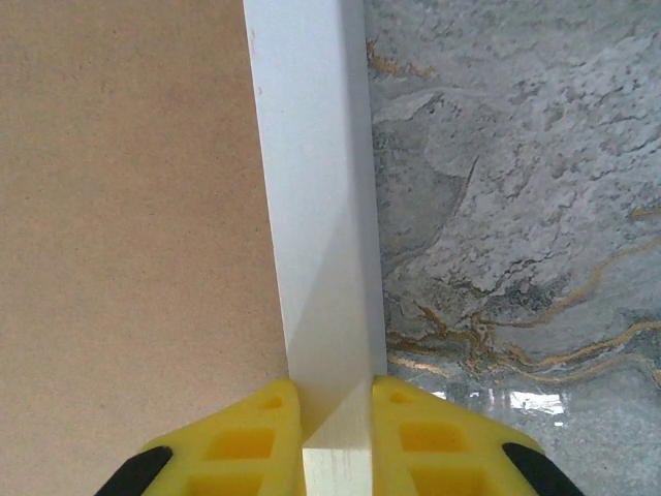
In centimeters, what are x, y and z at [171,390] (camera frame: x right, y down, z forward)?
(-5.3, 4.7, 13.2)

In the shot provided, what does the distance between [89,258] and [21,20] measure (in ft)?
0.230

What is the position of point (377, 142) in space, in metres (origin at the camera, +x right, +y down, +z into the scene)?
(0.011, -0.026, 0.097)

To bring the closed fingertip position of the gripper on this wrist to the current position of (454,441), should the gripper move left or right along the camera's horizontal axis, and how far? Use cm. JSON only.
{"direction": "right", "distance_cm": 2.1}

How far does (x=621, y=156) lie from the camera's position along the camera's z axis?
0.085 metres

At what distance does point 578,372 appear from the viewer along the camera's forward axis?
0.098 m

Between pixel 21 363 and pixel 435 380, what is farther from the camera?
pixel 21 363

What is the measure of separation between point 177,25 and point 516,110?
0.282 ft

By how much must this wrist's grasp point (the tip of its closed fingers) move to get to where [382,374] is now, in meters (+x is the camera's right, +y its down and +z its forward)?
(0.012, -0.004, 0.007)

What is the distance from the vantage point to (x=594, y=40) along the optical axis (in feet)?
0.268

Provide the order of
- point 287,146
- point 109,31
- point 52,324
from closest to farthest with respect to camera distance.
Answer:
point 287,146 → point 109,31 → point 52,324

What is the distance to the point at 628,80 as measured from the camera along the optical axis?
0.268 ft

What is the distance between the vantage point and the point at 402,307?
105 mm

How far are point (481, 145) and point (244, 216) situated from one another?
0.063m

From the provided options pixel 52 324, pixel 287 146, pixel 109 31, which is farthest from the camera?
pixel 52 324

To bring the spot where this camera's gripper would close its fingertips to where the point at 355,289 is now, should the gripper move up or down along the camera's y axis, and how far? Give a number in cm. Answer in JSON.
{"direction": "up", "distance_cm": 2.7}

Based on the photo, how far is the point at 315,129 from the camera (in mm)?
80

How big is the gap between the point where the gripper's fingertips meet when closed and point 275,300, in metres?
0.034

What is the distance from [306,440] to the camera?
9.2 centimetres

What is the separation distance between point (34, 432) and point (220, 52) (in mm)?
158

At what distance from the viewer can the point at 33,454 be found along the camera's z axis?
158 millimetres

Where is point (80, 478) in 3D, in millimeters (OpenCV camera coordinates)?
(-97, 89, 154)

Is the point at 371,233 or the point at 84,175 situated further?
the point at 84,175

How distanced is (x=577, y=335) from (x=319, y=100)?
81 mm

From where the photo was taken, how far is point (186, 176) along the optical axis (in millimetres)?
112

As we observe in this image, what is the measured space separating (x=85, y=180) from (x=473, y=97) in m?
0.111

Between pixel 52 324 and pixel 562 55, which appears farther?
pixel 52 324
